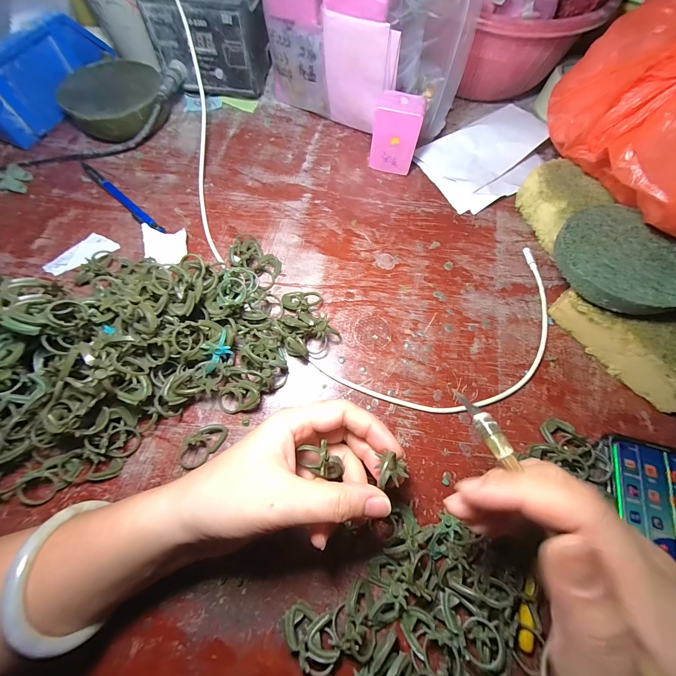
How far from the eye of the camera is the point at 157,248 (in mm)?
289

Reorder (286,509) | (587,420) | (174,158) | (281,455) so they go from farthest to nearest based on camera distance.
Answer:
1. (174,158)
2. (587,420)
3. (281,455)
4. (286,509)

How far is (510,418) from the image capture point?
0.249m

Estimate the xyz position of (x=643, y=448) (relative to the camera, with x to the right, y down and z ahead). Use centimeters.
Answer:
(25.2, 9.1, 23.5)

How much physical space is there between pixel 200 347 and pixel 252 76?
35.2cm

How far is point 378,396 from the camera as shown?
0.252m

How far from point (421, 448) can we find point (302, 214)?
0.882 feet

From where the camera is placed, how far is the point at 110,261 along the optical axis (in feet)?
0.941

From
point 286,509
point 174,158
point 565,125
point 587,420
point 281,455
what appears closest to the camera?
point 286,509

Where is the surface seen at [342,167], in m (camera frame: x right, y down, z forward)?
(0.006, -0.208, 0.349)

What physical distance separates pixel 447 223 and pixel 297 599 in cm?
37.0

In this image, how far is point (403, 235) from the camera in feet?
1.039

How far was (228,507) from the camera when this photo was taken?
0.147 meters

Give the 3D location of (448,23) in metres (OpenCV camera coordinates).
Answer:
(0.105, -0.298, 0.270)

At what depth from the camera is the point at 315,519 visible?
0.150 meters

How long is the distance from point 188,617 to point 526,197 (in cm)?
48.9

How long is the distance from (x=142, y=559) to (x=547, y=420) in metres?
0.306

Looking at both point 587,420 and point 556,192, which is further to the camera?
point 556,192

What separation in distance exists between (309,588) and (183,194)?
0.394 meters

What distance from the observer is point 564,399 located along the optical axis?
25.8 centimetres

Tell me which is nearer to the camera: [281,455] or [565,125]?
[281,455]

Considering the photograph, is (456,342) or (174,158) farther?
(174,158)

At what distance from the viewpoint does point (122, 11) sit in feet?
1.118
